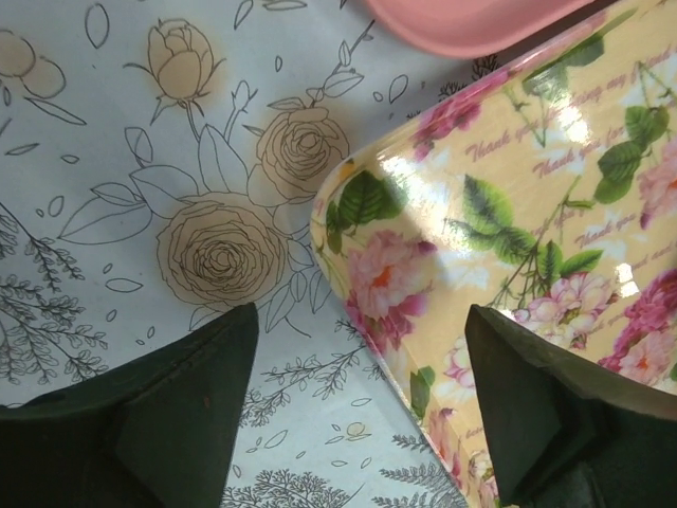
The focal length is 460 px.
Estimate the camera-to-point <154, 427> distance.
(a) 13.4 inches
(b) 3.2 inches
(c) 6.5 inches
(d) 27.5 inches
b
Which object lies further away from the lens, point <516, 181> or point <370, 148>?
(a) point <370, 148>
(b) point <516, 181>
b
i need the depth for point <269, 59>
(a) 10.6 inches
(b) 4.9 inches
b
